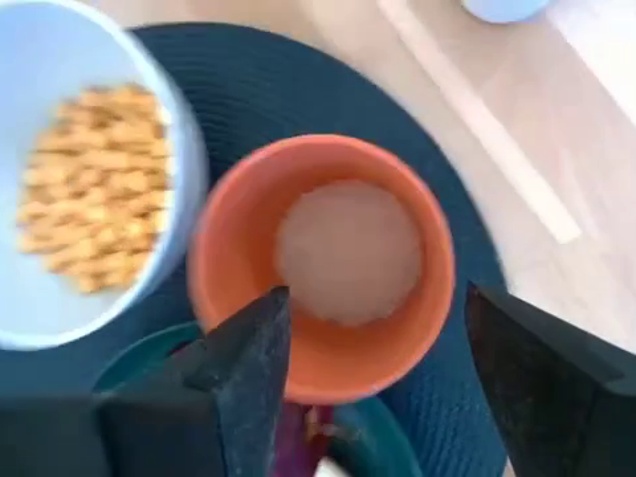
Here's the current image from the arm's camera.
[request] Depth order question: does the small orange cup @ column 327, row 266 come after the point at column 176, row 308 going away from the camera? True or false?
[reply] False
[request] Check which of the point at column 4, row 135 and the point at column 52, row 392 is farther from the camera.
[reply] The point at column 52, row 392
[request] What's the range from the camera to the point at column 398, row 382 in cm?
[reply] 22.0 cm
[request] What's the depth of the point at column 622, row 53 in this frame in cm?
[reply] 19.8 cm
[request] In the actual world, the point at column 622, row 53 is how far from the point at column 176, row 308 in cm?
[reply] 26.3 cm
[request] Quick one: depth of the point at column 490, row 316 in cm?
[reply] 8.8 cm
[request] In this picture, how far from the camera is the point at column 355, row 240 in cm?
[reply] 20.5 cm
